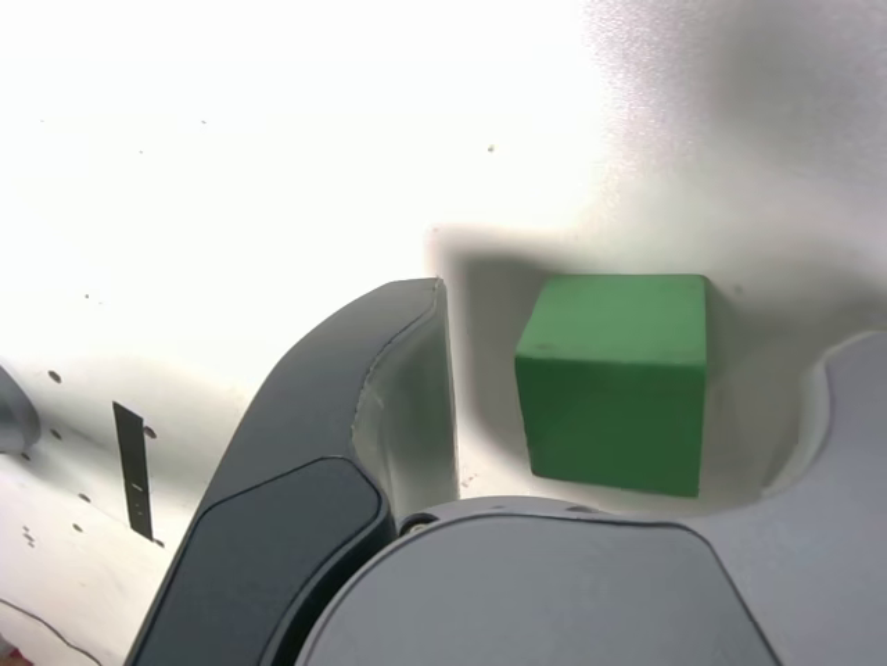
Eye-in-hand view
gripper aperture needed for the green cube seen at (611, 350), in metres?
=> 0.04 metres
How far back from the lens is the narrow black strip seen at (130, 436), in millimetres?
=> 307 millimetres
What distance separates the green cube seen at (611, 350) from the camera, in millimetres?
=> 119 millimetres
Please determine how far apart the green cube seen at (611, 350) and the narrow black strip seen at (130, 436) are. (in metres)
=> 0.29 metres
